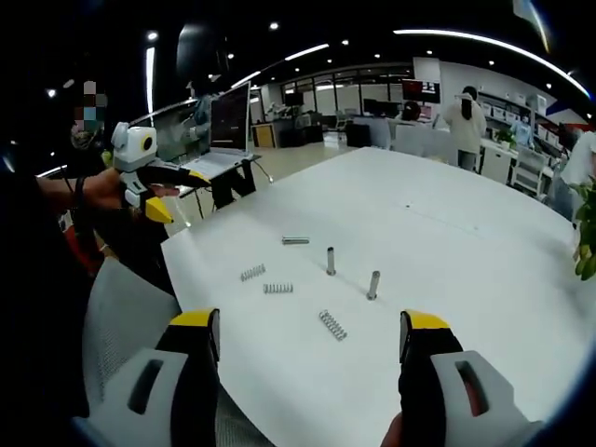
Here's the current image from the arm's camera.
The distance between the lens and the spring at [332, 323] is 0.258m.
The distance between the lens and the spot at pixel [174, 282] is 0.357m.
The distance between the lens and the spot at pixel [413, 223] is 0.432m.
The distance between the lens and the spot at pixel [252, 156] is 0.578m.
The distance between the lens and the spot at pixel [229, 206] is 0.629m.
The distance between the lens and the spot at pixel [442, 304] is 0.246m.
